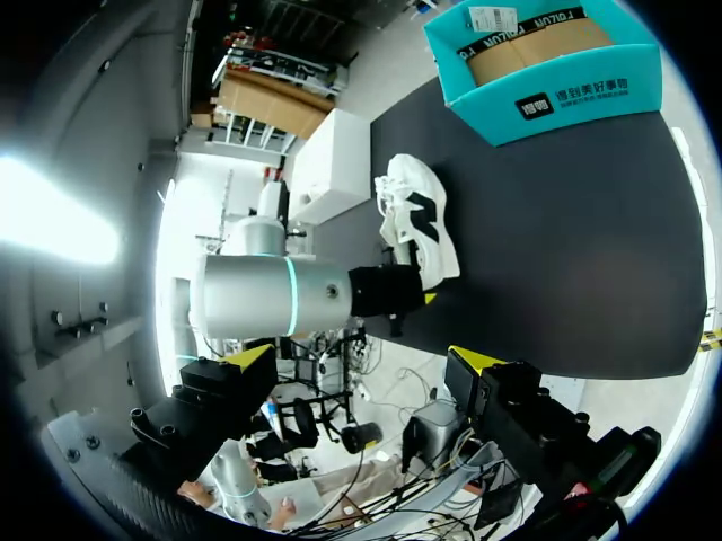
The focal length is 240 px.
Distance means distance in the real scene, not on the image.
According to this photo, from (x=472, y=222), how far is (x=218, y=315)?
43.6 cm

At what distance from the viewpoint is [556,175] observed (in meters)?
0.274

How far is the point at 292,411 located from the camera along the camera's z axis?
94.68 inches

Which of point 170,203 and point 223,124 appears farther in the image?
point 223,124

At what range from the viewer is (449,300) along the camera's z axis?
45.9 cm

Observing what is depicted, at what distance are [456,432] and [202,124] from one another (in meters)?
5.907

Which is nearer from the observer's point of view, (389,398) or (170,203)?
(389,398)

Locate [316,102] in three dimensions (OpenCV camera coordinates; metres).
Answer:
(-0.687, -2.434, 2.893)

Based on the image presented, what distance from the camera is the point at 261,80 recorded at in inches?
91.79

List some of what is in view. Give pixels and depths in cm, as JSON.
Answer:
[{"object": "shoe", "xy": [420, 214], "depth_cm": 41.9}]

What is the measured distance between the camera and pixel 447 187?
1.549ft

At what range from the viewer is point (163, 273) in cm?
355.6

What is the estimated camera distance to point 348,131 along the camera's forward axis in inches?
26.39

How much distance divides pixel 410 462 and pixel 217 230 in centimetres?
493.5

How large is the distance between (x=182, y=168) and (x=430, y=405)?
5.783 meters

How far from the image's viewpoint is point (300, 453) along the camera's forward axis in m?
3.320

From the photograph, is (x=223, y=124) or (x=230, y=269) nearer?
(x=230, y=269)

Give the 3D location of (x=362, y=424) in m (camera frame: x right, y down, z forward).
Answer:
(-0.001, 1.487, 1.892)
